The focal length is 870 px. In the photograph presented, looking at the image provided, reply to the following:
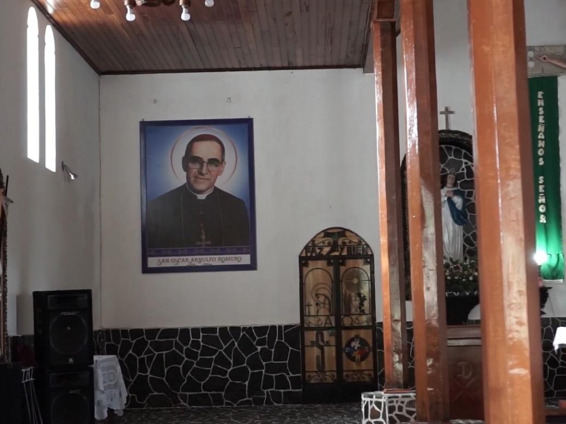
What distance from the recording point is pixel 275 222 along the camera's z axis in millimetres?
12700

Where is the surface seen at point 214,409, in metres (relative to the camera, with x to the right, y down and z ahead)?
(-0.93, 2.70, 11.97)

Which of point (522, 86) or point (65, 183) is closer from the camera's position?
point (522, 86)

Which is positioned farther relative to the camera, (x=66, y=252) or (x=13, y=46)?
(x=66, y=252)

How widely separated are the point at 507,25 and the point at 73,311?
699cm

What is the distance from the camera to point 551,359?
38.7 feet

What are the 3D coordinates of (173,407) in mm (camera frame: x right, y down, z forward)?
(-1542, 2750, 12368)

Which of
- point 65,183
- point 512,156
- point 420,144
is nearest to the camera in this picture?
point 512,156

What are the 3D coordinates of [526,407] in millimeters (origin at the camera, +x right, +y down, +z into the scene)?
(841, 676, 2990)

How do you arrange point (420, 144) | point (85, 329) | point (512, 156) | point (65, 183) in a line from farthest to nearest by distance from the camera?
point (65, 183) → point (85, 329) → point (420, 144) → point (512, 156)

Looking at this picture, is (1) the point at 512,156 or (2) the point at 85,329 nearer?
(1) the point at 512,156

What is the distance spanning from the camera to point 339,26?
36.4 ft

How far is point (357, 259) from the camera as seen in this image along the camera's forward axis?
40.9 feet

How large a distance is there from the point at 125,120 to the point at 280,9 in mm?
3557

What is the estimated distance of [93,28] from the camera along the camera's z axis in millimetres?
11092

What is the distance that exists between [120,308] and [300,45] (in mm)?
4535

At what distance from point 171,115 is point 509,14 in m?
10.1

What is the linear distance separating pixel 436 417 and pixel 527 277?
109 inches

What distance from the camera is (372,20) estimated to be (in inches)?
339

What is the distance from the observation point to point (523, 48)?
326cm

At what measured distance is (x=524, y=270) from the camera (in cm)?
310

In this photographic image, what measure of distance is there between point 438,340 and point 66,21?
7069 millimetres

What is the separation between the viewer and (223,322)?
12562 millimetres
